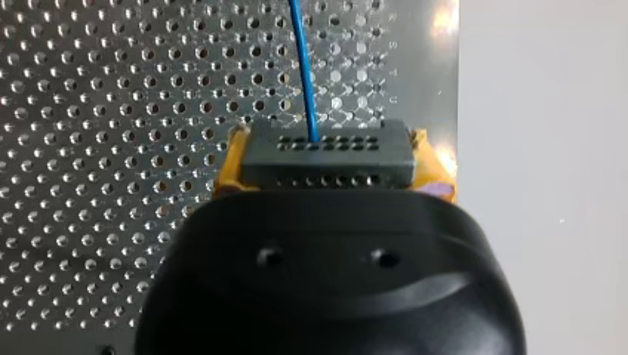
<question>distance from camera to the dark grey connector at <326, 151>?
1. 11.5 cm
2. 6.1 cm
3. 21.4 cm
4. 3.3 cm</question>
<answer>1</answer>
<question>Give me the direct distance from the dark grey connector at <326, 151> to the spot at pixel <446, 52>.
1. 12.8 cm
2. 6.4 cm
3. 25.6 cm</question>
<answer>3</answer>
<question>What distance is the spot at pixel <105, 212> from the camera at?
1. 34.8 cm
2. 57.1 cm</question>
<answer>1</answer>
